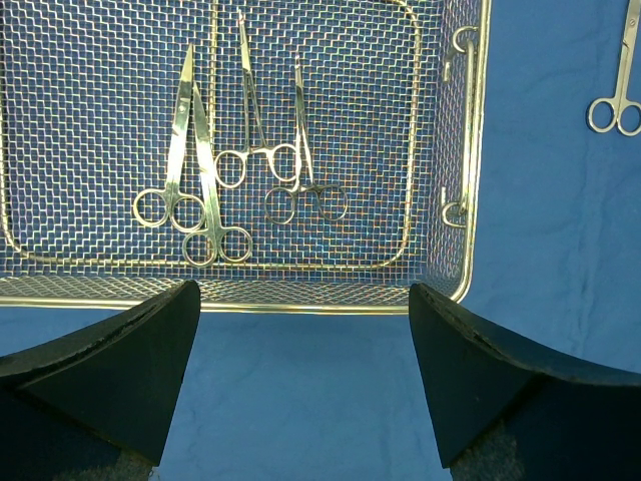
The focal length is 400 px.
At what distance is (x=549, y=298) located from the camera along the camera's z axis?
335 millimetres

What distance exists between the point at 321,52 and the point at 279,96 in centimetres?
4.5

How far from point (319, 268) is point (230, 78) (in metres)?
0.158

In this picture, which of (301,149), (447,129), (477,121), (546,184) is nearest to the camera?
(477,121)

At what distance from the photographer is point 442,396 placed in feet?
0.364

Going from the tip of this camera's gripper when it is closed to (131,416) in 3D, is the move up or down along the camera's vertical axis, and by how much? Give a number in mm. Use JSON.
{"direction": "down", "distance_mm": 25}

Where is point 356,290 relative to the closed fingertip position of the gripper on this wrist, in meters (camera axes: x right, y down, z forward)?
(0.033, 0.017, 0.148)

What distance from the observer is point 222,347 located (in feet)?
1.027

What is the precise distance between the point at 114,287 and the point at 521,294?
320 millimetres

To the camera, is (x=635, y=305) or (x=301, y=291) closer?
(x=301, y=291)

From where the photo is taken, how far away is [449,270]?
275mm

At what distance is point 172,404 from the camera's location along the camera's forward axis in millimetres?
122

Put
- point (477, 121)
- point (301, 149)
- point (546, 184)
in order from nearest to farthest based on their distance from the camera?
1. point (477, 121)
2. point (301, 149)
3. point (546, 184)

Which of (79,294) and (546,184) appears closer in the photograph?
(79,294)

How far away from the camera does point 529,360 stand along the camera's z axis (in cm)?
7.6

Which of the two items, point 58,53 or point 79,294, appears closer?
point 79,294

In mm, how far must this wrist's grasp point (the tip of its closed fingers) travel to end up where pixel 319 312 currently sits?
103

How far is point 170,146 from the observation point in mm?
289

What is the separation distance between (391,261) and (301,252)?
0.236ft

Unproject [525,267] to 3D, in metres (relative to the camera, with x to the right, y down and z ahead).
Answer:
(0.175, 0.019, 0.330)

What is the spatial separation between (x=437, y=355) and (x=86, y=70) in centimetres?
30.6

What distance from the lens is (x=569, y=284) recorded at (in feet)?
1.102

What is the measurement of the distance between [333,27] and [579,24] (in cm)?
20.1

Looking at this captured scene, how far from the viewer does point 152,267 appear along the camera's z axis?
0.983 feet

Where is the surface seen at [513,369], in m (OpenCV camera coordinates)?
(0.035, 0.022, 0.071)

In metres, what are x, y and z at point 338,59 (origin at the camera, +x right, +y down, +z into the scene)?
(0.015, -0.140, 0.295)

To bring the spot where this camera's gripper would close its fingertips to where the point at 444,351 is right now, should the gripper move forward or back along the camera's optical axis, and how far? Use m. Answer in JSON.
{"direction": "back", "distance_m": 0.041}
